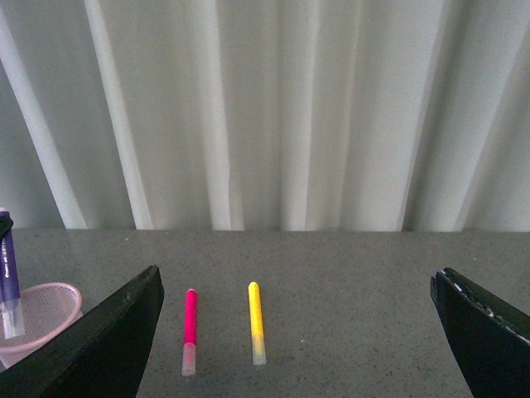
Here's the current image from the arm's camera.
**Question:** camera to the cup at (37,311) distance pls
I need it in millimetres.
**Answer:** The cup at (37,311) has a depth from the camera of 383mm.

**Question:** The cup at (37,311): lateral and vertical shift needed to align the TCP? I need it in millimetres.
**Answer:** In the wrist camera view, aligning the jaws with the cup at (37,311) takes a move of 276mm left and 232mm down.

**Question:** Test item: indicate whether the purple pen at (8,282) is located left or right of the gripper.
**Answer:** With the gripper as reference, the purple pen at (8,282) sits to the left.

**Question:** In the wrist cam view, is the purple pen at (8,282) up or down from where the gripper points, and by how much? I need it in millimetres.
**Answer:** In the eye-in-hand camera, the up/down gap between the gripper's aim and the purple pen at (8,282) is 179mm down.

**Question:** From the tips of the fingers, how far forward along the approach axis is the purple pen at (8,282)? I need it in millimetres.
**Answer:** Projected onto the approach axis, the distance from the fingertips to the purple pen at (8,282) comes to 184mm.

